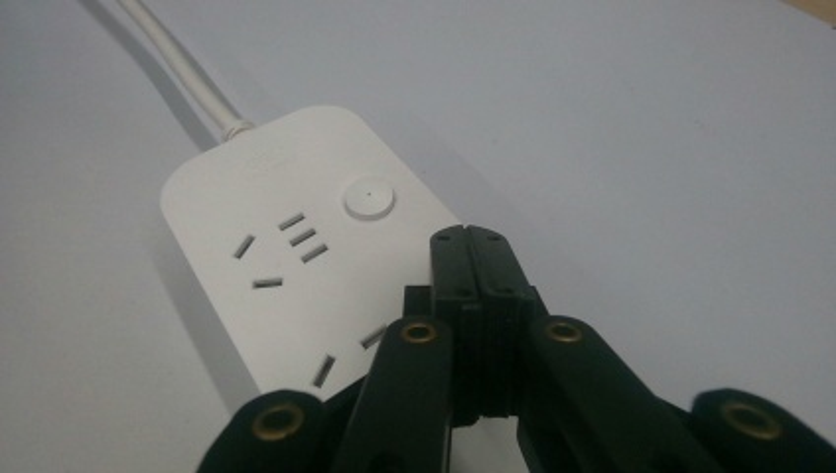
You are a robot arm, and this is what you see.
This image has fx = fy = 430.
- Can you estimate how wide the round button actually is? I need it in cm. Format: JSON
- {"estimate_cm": 1.5}
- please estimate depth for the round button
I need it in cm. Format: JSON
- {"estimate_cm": 12.5}
